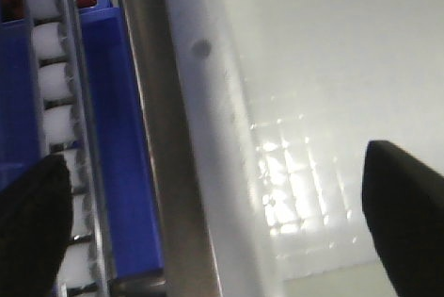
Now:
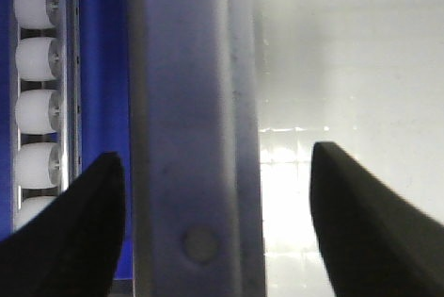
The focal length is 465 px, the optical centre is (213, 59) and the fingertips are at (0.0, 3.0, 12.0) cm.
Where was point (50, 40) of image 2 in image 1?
[64, 64]
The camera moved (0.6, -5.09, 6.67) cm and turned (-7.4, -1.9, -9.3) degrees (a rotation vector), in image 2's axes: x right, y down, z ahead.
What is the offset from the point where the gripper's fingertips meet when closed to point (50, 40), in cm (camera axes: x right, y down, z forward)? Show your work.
In image 1: (64, 64)
Lens distortion: small
Corrected for the turn = (64, 64) rotated by (7.4, 1.9, 9.3) degrees = (85, -19)
Shift in y = -19 - 40 = -59 px
Pixels from centre = -19 - 59 = -78 px
Depth = (focal length × move down - pixels from centre × move ahead) / shift = (465 × (-5.09) - (-78) × 6.67) / (-59) = (-2366.85 - (-520.26)) / (-59) = -1846.59 / (-59) = 31.3 cm
Right of the camera = (x - centre x) × depth / focal length = (50 - 213) × 31.3 / 465 = -11.0 cm
Down from the camera = (y - centre y) × depth / focal length = (40 - 59) × 31.3 / 465 = -1.3 cm
Offset = (right, down, depth) - fingertips = (-11.0, -1.3, 31.3) - (0.0, 3.0, 12.0) = (-11.0, -4.3, 19.3) cm
Would closing now pinch that exact spot? no
